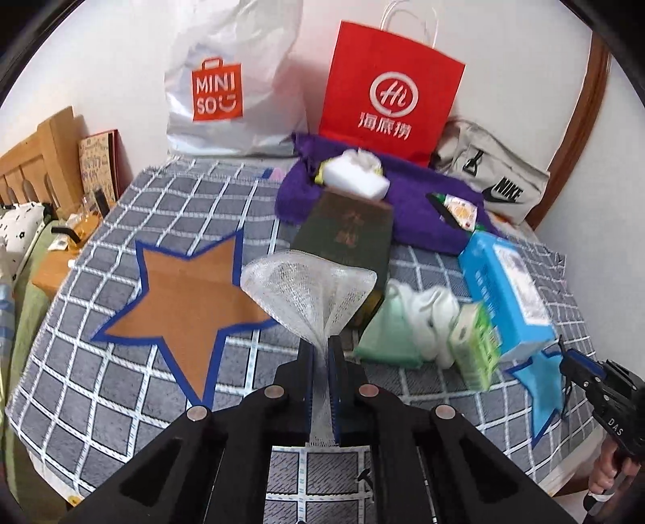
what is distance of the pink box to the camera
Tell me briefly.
This photo doesn't show any pink box.
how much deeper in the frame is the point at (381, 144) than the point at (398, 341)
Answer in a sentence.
The depth gap between the point at (398, 341) and the farther point at (381, 144) is 8.1 inches.
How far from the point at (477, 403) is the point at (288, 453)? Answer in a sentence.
A straight line from the point at (288, 453) to the point at (477, 403) would be 7.2 inches long.
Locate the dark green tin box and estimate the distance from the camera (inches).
(347, 238), 7.7 inches
